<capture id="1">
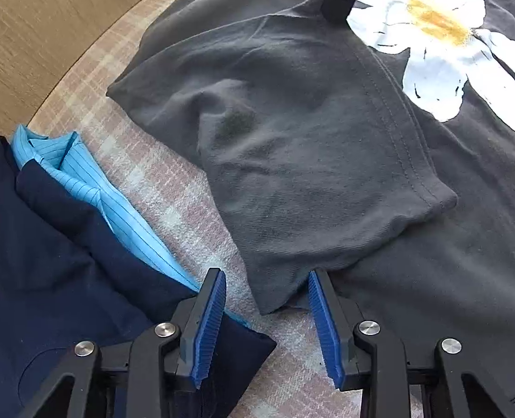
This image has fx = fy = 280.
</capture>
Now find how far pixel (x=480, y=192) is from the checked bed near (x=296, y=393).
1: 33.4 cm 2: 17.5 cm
2
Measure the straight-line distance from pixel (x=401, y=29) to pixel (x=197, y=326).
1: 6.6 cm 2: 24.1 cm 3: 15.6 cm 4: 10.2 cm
2
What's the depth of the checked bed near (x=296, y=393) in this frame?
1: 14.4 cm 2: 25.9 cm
1
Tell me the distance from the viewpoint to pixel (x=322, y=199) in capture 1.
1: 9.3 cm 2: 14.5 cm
2
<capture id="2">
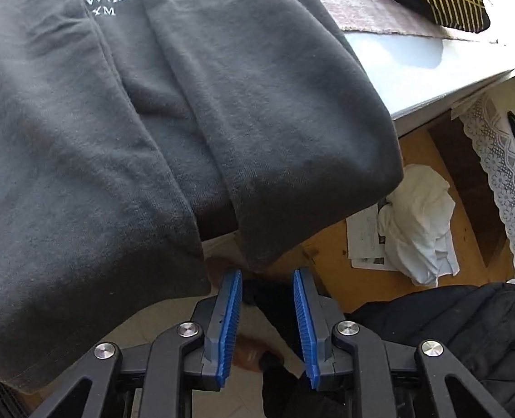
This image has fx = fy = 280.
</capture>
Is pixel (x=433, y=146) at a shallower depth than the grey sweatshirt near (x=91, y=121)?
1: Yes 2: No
2
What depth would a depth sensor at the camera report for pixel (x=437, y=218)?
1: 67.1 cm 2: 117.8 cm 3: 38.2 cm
1
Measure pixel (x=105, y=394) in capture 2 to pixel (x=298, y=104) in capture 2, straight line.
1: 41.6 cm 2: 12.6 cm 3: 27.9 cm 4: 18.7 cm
2
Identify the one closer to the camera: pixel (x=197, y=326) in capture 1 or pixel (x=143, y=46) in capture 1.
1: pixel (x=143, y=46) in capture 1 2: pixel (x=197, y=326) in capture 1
2
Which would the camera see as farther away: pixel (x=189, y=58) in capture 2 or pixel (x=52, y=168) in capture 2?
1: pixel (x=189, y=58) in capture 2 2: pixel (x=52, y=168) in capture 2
1
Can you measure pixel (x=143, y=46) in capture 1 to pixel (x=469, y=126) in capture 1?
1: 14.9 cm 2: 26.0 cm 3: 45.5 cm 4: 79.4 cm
2
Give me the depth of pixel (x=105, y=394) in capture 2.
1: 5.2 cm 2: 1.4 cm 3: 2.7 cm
1
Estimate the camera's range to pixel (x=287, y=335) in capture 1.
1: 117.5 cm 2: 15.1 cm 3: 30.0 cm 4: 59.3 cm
2
